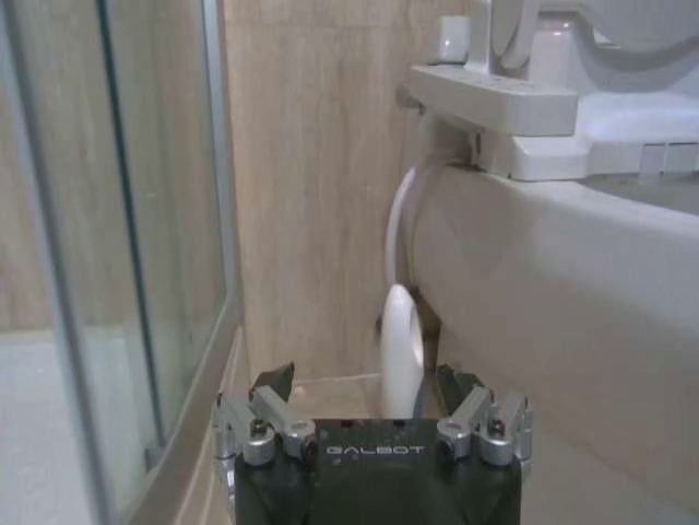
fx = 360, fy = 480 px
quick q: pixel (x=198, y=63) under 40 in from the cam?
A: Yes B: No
A
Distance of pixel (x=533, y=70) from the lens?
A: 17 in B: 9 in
A
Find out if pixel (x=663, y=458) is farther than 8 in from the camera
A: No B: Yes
B
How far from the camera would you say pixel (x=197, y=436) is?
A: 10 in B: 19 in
B
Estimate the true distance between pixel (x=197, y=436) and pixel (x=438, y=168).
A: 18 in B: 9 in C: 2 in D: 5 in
A
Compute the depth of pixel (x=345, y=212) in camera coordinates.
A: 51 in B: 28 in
B
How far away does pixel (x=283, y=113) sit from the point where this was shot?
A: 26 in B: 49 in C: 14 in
A
